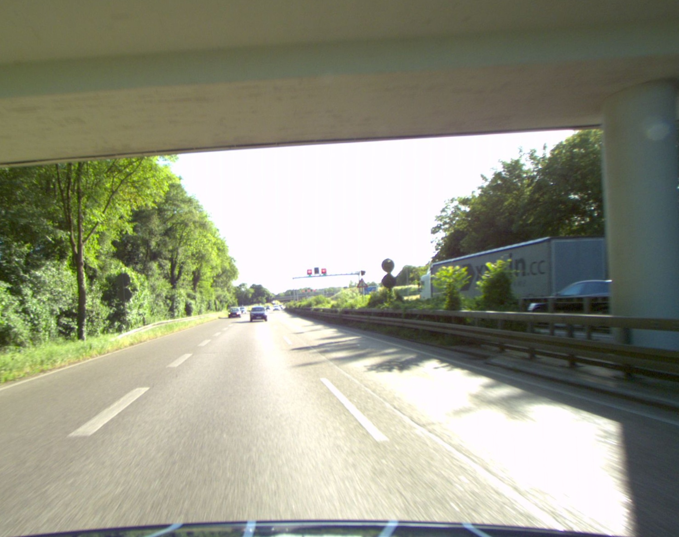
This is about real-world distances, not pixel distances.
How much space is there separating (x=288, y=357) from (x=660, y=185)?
358 inches

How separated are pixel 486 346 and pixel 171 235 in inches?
1315

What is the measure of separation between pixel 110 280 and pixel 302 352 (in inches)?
641

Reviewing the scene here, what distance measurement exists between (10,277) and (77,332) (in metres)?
5.02

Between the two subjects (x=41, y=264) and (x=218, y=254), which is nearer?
(x=41, y=264)

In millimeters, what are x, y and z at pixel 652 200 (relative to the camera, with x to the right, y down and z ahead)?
(5243, -1111, 8807)

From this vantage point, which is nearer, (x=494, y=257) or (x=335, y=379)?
(x=335, y=379)

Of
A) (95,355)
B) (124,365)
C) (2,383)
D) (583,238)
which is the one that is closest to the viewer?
(2,383)

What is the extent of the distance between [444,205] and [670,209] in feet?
203

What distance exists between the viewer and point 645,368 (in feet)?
23.7

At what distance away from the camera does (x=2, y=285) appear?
13556 mm

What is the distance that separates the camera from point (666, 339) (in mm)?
7078

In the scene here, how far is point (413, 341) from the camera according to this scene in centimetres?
1686

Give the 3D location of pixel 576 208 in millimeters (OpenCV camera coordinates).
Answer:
(17454, -4364, 37559)

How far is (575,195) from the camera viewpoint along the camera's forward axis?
33274 mm

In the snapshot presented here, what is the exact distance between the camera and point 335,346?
15.9 m

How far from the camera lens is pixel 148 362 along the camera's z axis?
12094 mm

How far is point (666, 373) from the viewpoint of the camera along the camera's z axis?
689cm

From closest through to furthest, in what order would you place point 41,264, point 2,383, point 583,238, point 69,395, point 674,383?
point 674,383
point 69,395
point 2,383
point 41,264
point 583,238

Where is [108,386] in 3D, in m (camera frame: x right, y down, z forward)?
(-5.12, 2.58, 8.26)

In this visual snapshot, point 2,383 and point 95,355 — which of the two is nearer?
point 2,383

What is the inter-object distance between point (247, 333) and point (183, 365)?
1302cm

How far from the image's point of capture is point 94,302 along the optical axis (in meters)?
20.4
